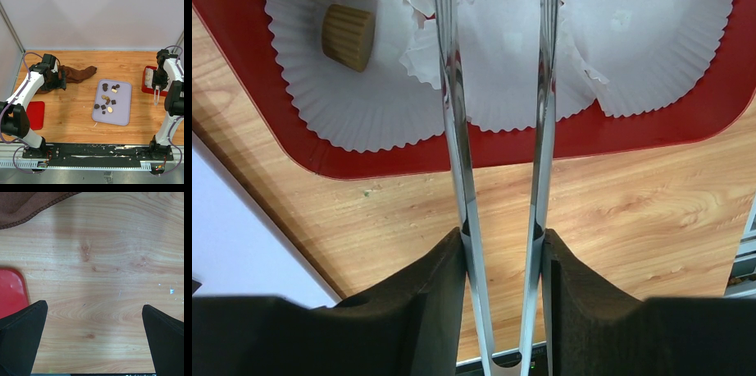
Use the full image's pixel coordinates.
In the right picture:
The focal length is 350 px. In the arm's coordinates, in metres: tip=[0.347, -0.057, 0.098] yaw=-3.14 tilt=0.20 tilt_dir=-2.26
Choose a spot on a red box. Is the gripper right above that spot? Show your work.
Red box: pixel (667, 131)
Spot straight below the gripper: (492, 138)
Error right in the image ≈ 0.074 m
Error up in the image ≈ 0.031 m
Image right, in the arm's axes = (cos(yaw), sin(yaw)) = (cos(-3.14), sin(-3.14)) = (-1.000, -0.002)
Image up, in the arm's axes = (-sin(yaw), cos(yaw)) = (0.002, -1.000)
Move = error right · image right + error up · image up = 0.074 · (-1.000, -0.002) + 0.031 · (0.002, -1.000) = (-0.074, -0.031) m
New position = tip + move = (0.347, -0.057) + (-0.074, -0.031) = (0.273, -0.088) m
Length of the move = √((-0.074)² + (-0.031)²) = 0.080 m
Lined up (within 0.02 m)? 0.080 ≥ 0.02, so no
